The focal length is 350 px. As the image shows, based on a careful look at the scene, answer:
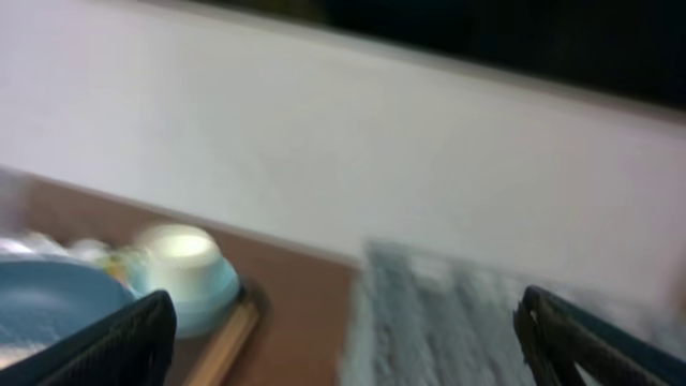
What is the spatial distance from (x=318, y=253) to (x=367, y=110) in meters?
0.26

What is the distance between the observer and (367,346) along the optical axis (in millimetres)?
274

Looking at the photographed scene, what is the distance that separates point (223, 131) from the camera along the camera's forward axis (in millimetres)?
615

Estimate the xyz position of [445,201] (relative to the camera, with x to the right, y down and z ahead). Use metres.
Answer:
(0.187, 0.017, 0.616)

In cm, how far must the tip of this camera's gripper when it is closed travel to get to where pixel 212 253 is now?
32.4

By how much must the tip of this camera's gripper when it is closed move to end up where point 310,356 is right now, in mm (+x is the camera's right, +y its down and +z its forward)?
(-33, 148, 289)

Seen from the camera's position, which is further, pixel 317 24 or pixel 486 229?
pixel 486 229

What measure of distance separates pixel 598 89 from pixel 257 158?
0.58m

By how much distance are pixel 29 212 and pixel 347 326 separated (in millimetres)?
513

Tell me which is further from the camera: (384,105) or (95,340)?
(384,105)

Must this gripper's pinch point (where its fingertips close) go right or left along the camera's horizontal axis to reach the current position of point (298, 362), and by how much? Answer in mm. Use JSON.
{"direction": "left", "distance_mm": 44}

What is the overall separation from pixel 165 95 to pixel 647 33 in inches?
31.08

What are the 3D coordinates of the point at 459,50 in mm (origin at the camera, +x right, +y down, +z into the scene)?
(193, -227, 560)

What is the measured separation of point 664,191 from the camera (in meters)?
0.58

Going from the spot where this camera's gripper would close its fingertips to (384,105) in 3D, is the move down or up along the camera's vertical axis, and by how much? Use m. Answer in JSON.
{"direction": "up", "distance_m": 0.180}

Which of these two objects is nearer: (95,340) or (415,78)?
(95,340)

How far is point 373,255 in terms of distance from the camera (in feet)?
1.64

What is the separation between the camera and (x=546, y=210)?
60.5 centimetres

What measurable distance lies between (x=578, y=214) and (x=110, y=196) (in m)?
0.84

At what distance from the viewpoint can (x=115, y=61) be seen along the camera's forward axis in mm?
601

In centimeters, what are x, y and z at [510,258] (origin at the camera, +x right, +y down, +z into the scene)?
(31.1, 12.3, 63.1)

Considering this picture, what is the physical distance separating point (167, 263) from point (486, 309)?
425 mm

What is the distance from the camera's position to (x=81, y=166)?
652mm

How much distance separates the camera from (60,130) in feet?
2.09

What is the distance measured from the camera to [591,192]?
59.2 cm

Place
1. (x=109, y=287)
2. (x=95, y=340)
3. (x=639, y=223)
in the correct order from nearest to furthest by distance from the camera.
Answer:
(x=95, y=340) → (x=109, y=287) → (x=639, y=223)

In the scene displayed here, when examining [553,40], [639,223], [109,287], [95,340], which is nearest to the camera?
[95,340]
